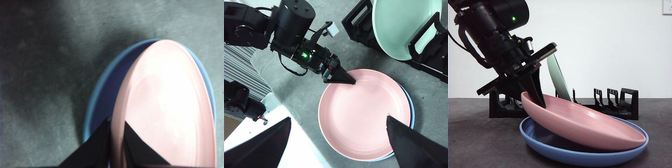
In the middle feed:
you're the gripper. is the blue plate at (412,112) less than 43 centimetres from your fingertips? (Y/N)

Y.

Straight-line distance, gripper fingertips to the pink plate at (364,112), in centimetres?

Approx. 27.5 centimetres.

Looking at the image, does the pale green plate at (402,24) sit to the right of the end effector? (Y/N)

Y.

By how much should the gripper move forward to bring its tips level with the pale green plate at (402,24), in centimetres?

Approx. 29.4 centimetres.

